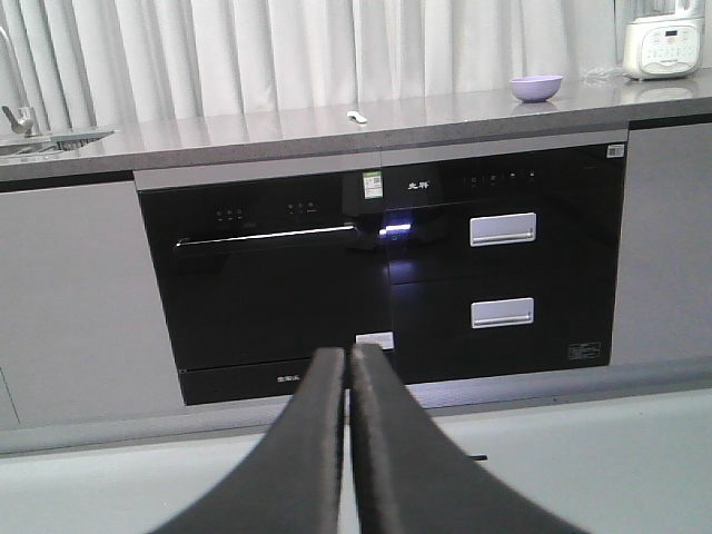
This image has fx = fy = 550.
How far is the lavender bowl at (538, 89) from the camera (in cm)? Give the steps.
Physical span ≈ 11.1 cm
Edges: (512, 89), (557, 89)
Span in pixels = 557 − 512 = 45 px
Depth = focal length × physical span / span in pixels = 550 × 11.1 / 45 = 135.7 cm
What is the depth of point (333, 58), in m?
1.815
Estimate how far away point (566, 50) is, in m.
1.831
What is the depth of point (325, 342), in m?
1.480
